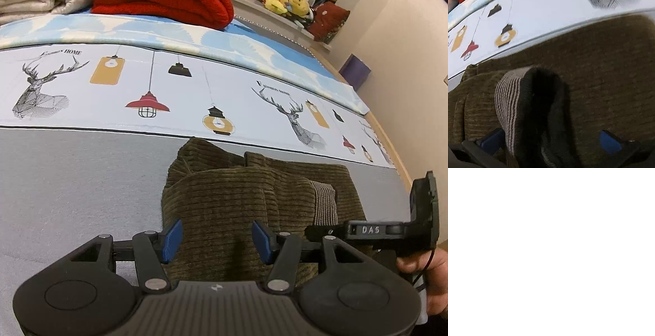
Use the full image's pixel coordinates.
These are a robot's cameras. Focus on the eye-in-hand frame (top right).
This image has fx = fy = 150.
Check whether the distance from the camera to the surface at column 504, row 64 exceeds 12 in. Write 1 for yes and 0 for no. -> 0
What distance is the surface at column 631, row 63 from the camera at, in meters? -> 0.145 m.
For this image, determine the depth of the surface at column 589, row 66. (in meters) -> 0.163 m.
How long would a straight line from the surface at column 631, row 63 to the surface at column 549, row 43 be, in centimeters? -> 10.5 cm.
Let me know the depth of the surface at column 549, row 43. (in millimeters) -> 189 mm.
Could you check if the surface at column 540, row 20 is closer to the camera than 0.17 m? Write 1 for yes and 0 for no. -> 0
